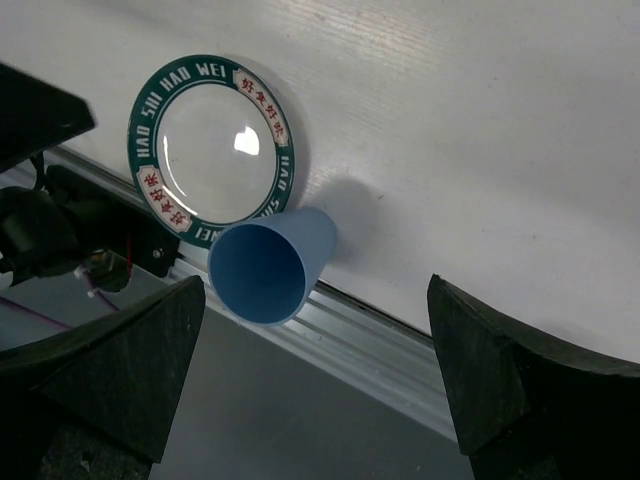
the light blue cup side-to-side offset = 5.4 cm left
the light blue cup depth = 37.9 cm
